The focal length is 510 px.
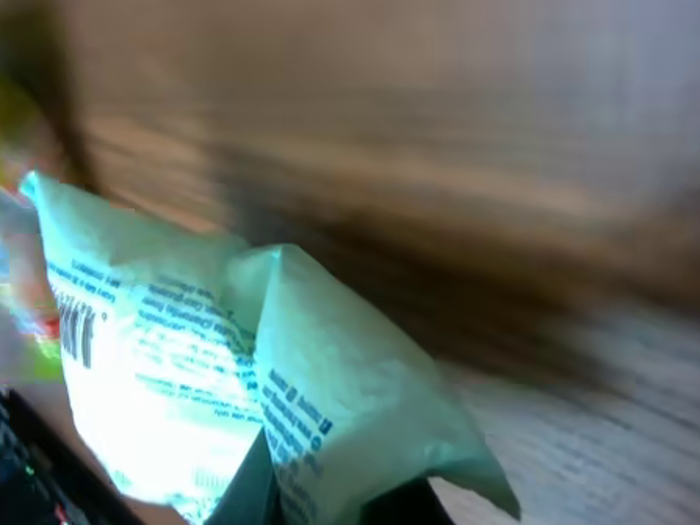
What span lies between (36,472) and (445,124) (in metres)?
0.573

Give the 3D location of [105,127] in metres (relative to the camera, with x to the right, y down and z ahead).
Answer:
(-0.089, -0.049, 0.181)

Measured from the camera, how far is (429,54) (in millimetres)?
93

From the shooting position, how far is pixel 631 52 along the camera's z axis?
74mm

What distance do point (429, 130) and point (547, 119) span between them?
0.074 ft

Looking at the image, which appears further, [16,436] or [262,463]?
[16,436]

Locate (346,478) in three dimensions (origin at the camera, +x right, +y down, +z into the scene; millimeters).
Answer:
(0, 30, 70)

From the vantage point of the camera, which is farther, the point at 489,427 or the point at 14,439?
the point at 14,439

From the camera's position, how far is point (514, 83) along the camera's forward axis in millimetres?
86

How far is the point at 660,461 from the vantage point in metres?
0.099

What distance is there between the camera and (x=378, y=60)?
0.100 m

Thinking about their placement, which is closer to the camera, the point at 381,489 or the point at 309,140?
the point at 381,489

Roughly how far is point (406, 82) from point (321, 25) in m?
0.023

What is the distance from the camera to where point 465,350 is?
0.388ft

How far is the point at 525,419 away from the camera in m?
0.116

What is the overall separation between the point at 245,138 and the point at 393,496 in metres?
0.100

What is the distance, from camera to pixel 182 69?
0.458 ft

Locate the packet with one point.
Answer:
[171, 367]
